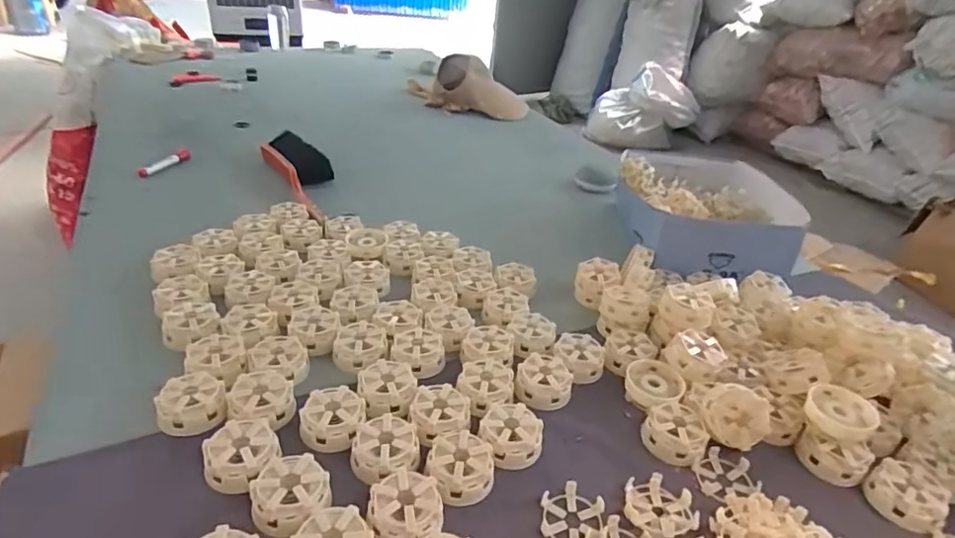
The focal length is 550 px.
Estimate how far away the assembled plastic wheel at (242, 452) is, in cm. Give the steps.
Opposite edges: (201, 454), (281, 454)
Real size ≈ 7.6 cm
Size in the image = 281 − 201 = 80 px
Distance = focal length × real size / size in the image = 550 × 7.6 / 80 = 52.2 cm
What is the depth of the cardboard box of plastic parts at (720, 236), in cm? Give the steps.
Opposite edges: (615, 201), (809, 223)
Real size ≈ 36.3 cm
Size in the image = √((809 − 615)² + (223 − 201)²) = 195 px
Distance = focal length × real size / size in the image = 550 × 36.3 / 195 = 102.4 cm
